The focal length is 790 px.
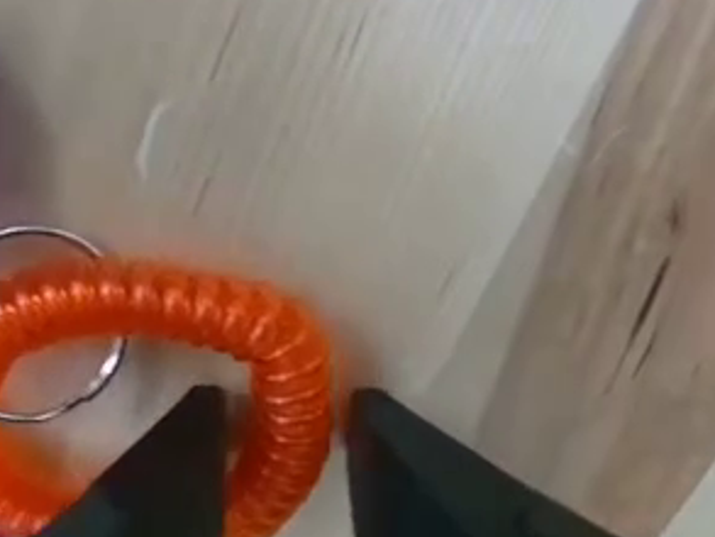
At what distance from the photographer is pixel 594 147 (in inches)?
3.61

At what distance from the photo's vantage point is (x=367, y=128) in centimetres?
8.6

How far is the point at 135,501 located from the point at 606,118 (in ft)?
0.207

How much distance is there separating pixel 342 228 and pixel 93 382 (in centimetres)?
3.4

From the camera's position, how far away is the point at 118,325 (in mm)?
83

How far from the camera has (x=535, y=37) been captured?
0.282 ft

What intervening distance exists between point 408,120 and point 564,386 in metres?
0.040

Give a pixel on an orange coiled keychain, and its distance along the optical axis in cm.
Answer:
[152, 396], 9.3 cm

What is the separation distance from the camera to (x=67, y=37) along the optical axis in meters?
0.077

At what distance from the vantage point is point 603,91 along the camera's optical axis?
0.293 ft

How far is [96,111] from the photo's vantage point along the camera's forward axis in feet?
0.264

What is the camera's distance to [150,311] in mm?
83

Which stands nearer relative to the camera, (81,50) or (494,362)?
(81,50)

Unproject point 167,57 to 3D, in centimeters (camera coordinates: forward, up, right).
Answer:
(8.0, 2.2, -2.0)

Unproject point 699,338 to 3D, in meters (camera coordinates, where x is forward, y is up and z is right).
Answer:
(0.103, -0.009, 0.041)

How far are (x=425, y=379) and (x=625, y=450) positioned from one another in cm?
2.9
